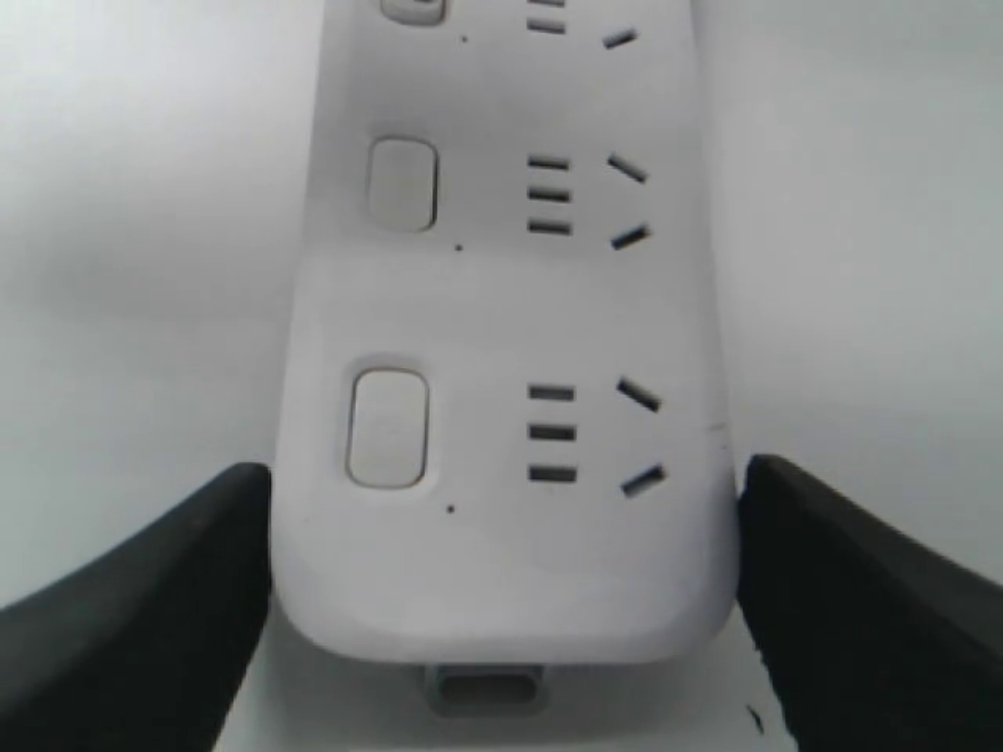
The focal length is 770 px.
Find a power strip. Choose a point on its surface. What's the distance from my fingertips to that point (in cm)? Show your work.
Where the fingertips would meet: at (509, 546), depth: about 12.0 cm
Power strip: at (506, 481), depth: about 11.6 cm
Ahead = object depth - fingertip depth = 11.6 - 12.0 = -0.4 cm
Right of the fingertips: about 0.0 cm
Down from the fingertips: about -1.1 cm
Distance = sqrt(ahead^2 + right^2 + down^2) = sqrt((-0.4)^2 + 0.0^2 + (-1.1)^2) = 1.2 cm
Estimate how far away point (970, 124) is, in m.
0.193
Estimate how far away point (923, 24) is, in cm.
20.1
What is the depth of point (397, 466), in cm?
11.4
